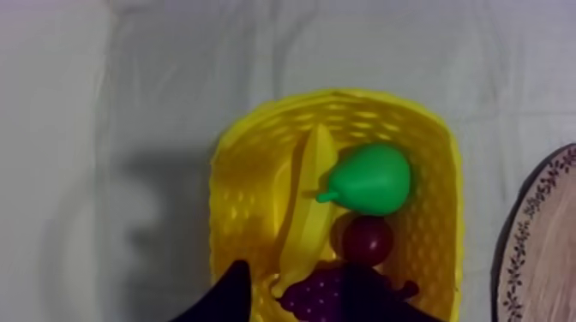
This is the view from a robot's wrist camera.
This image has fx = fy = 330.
Question: Does the yellow basket near x=432, y=171 lie beyond 0.1 metres of the camera?
Answer: yep

Question: How far into the scene is the banana near x=309, y=201, counting from the camera? [metres]
Answer: 0.300

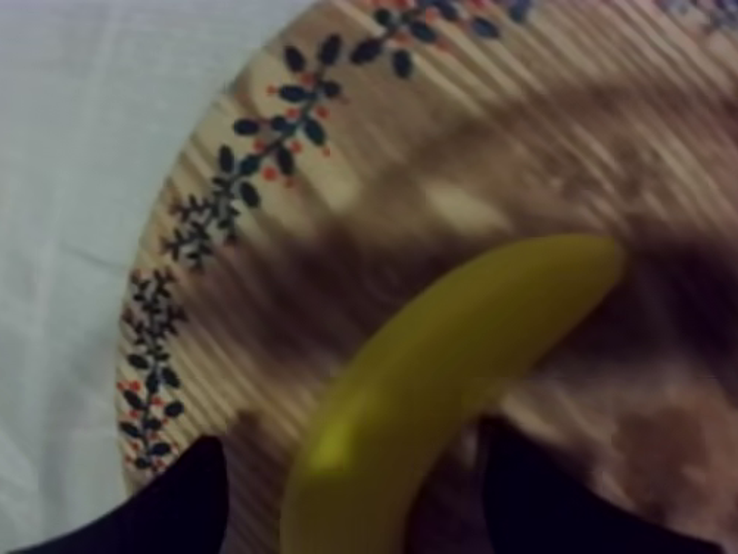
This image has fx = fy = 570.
Question: Does point x=601, y=264 lie beyond 0.2 metres of the camera?
Answer: nope

Question: How far into the scene is the board near x=528, y=134, counting from the camera? [metres]
Answer: 0.147

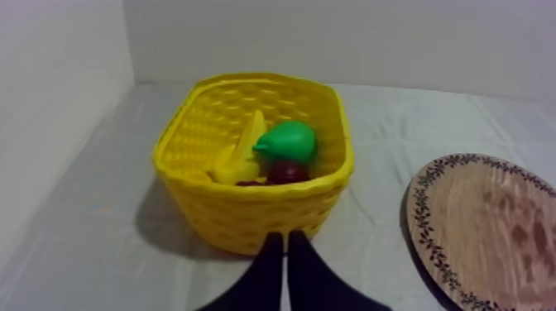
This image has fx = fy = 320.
Question: Does the yellow basket near x=248, y=216 lie beyond 0.43 metres of the camera?
Answer: nope

Question: How far into the scene is the small red fruit near x=286, y=171, counting from the camera? [metres]
Answer: 0.347

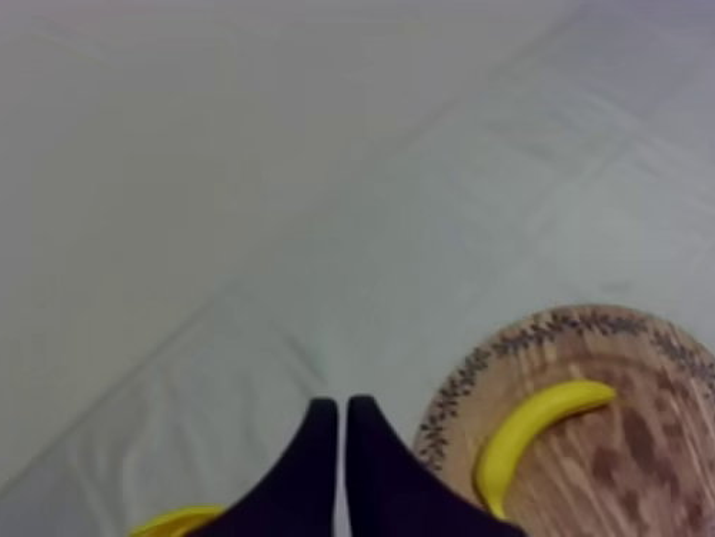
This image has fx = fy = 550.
Question: Does point x=601, y=24 lie beyond 1.9 metres of the camera?
Answer: nope

Question: How far into the scene is the banana near x=524, y=420, counting from the camera? [metres]
Answer: 0.477

